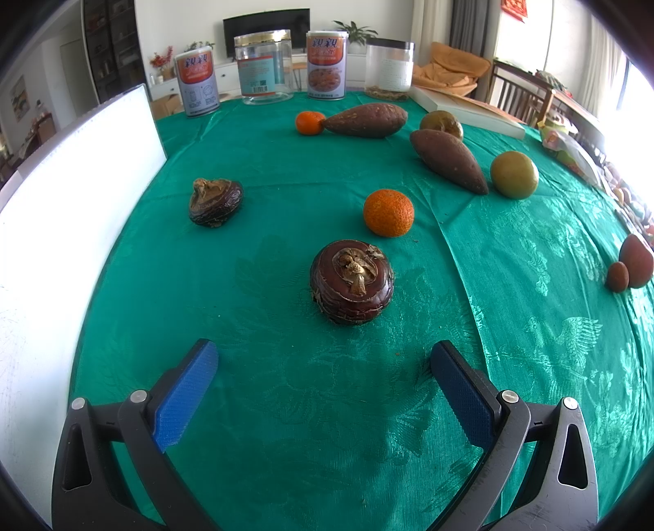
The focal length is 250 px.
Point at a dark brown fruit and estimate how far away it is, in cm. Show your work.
Position in the image: (350, 277)
Edge pixels: (351, 239), (351, 324)
Size in pixels = 324 - 239 = 85 px
Actual size ~ 4.1 cm
Distance from the camera = focal length * actual size / size in pixels = 250 * 4.1 / 85 = 12.1 cm
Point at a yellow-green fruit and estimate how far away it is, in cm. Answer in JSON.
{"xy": [514, 174], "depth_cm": 17.1}
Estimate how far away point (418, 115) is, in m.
0.314
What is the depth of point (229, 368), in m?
0.108
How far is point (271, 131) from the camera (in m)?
0.259
